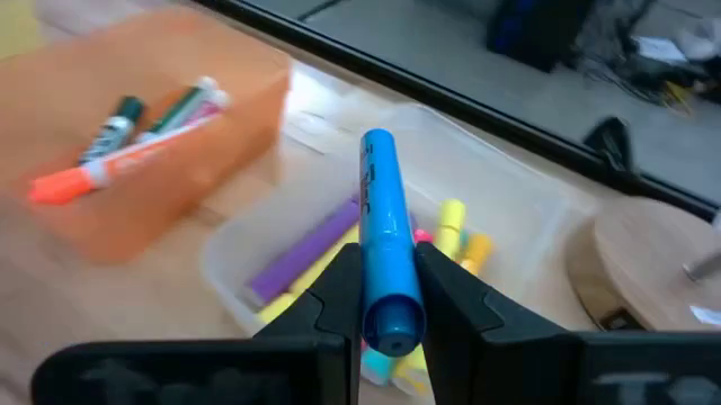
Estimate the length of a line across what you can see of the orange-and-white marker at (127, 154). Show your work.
Real span ≈ 14.7 cm
Edge pixels: (33, 201), (226, 106)
Span in pixels = sqrt((226 - 33)^2 + (201 - 106)^2) = 215 px
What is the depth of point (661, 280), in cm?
24.1
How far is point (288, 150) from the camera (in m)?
0.307
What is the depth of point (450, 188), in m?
0.286
